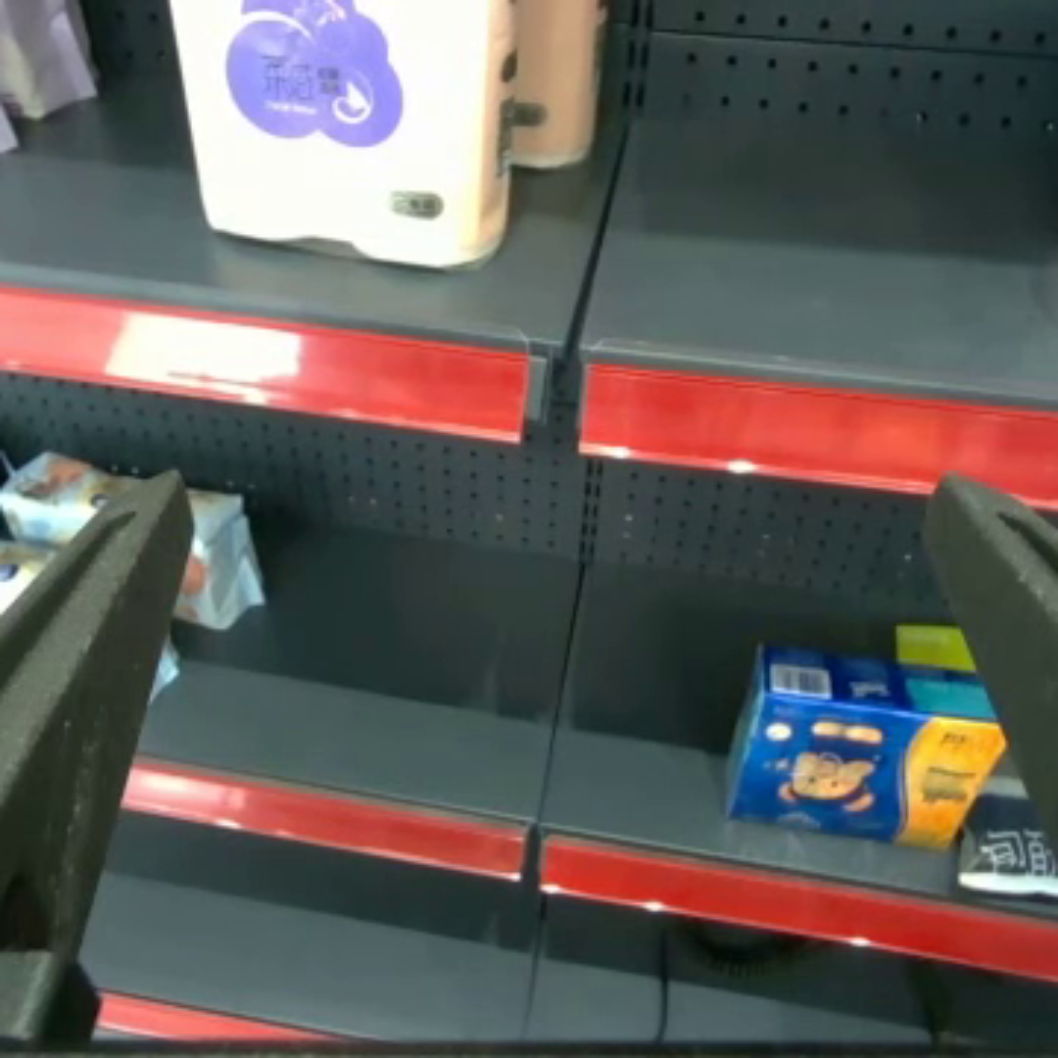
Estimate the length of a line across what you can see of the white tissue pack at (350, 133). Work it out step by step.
Real span ≈ 14.8 cm
Edges: (192, 133), (509, 133)
Apparent span = 509 − 192 = 317 px
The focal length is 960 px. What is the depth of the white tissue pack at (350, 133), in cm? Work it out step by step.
Distance from the camera = focal length × real span / apparent span = 960 × 14.8 / 317 = 44.8 cm
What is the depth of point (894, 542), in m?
0.794
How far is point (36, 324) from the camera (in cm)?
44.2
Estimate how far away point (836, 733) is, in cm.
61.3
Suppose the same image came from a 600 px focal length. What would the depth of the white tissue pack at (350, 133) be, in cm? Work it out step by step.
Distance from the camera = focal length × real span / apparent span = 600 × 14.8 / 317 = 28.0 cm
